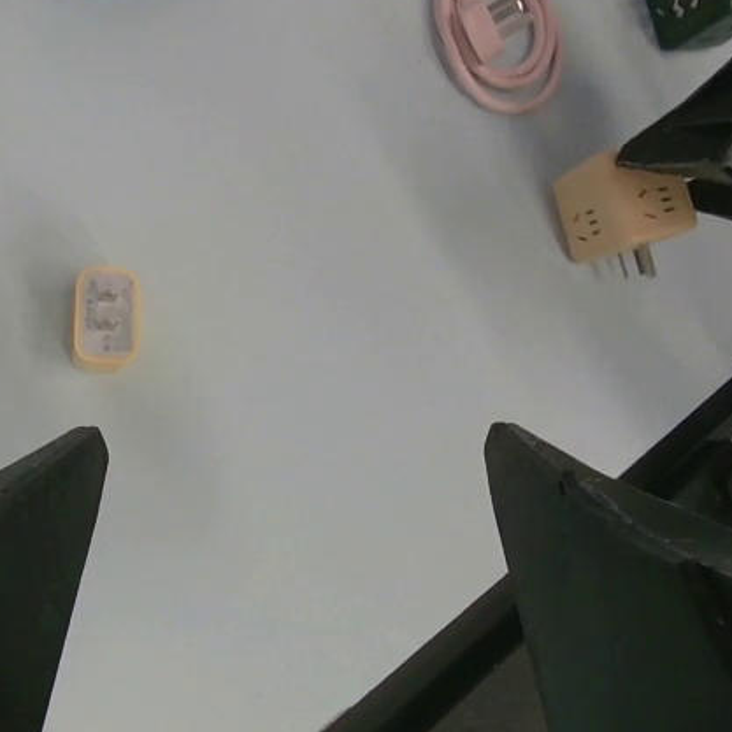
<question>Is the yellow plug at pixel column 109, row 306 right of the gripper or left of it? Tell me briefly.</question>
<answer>The answer is left.</answer>
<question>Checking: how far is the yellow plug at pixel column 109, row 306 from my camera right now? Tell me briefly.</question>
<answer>Depth: 300 mm.</answer>
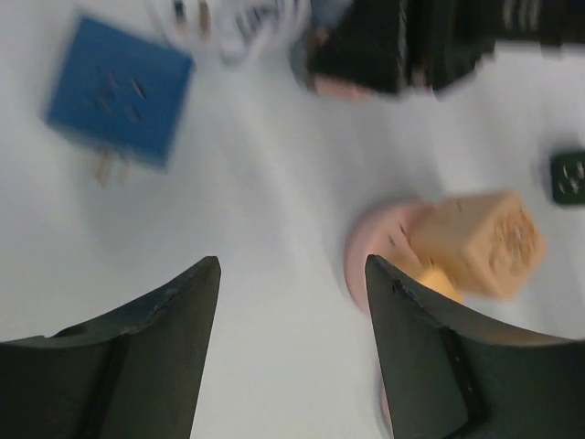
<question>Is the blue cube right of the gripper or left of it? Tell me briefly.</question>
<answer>The answer is left.</answer>
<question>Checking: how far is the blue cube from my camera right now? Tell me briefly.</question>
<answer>Depth: 178 mm.</answer>
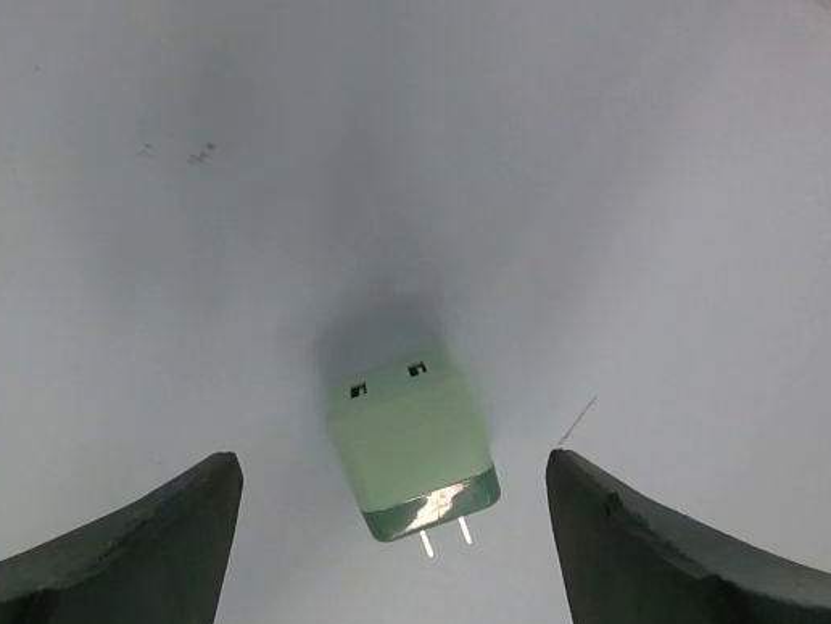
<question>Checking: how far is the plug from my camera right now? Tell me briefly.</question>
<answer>Depth: 181 mm.</answer>
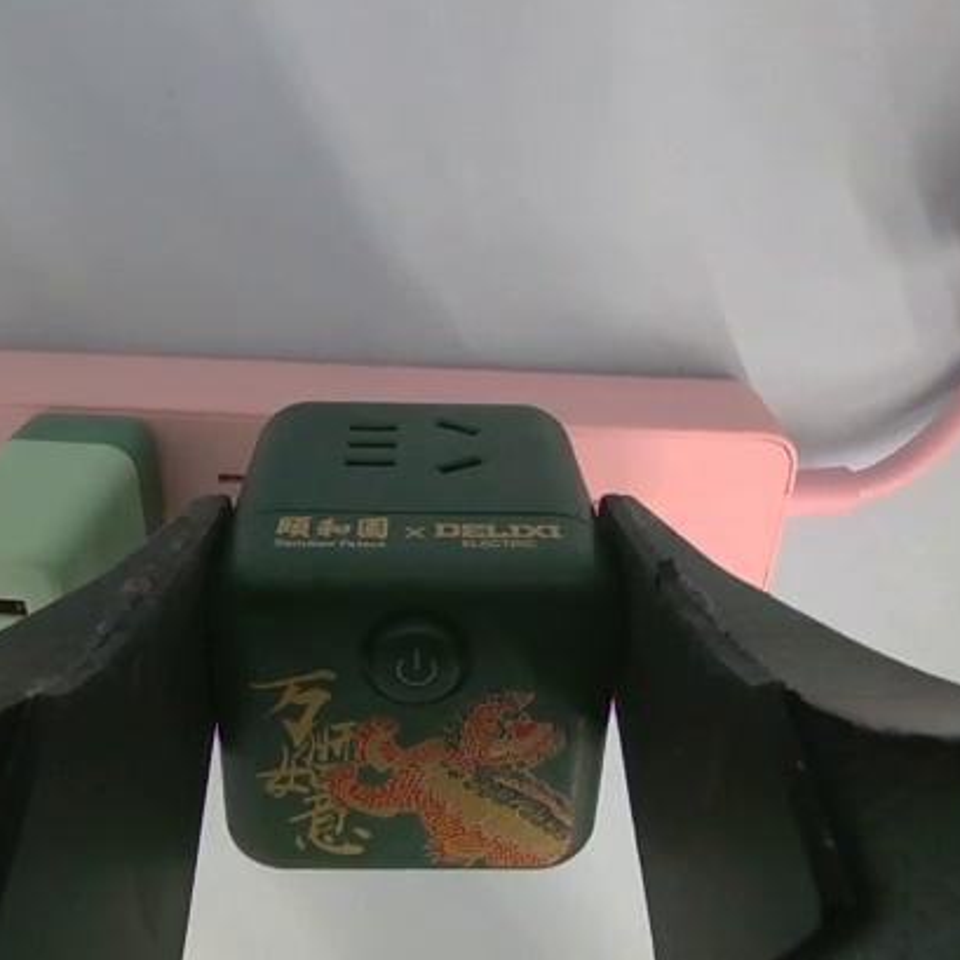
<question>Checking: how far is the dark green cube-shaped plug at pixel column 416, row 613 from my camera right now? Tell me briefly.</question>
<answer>Depth: 113 mm.</answer>
